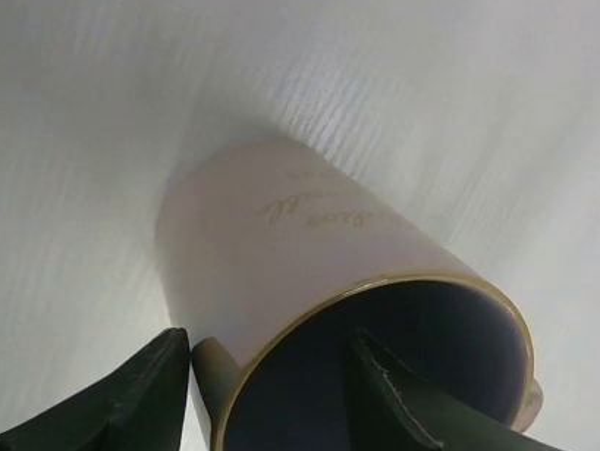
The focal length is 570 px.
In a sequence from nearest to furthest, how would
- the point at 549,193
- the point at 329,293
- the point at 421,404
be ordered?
1. the point at 421,404
2. the point at 329,293
3. the point at 549,193

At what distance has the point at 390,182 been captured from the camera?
0.249 metres

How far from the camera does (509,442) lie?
0.075m

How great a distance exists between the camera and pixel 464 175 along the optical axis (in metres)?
0.260

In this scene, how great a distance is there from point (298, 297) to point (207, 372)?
0.098 feet

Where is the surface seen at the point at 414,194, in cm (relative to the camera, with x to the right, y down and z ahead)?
(4.9, -1.3, 25.6)

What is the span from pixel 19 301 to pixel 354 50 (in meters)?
0.161

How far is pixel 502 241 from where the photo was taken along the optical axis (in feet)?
0.929

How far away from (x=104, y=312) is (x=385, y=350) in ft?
0.476

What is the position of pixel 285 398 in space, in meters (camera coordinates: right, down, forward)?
(-0.005, 0.053, 0.172)

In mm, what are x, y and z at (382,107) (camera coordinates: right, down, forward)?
(32, -46, 234)

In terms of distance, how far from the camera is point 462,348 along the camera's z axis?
0.168m

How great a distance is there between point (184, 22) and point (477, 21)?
115 mm

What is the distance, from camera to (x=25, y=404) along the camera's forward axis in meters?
0.233

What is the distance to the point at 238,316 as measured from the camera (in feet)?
0.422

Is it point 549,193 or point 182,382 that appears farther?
point 549,193

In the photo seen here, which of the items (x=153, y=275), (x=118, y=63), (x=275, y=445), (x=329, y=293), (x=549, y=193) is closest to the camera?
(x=329, y=293)

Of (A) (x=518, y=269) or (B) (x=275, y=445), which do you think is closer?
(B) (x=275, y=445)

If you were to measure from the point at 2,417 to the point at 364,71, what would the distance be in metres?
0.208

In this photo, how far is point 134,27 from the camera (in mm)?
192

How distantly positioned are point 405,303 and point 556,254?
0.150 meters

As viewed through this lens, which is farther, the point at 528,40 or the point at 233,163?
the point at 528,40

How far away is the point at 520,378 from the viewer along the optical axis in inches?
5.95
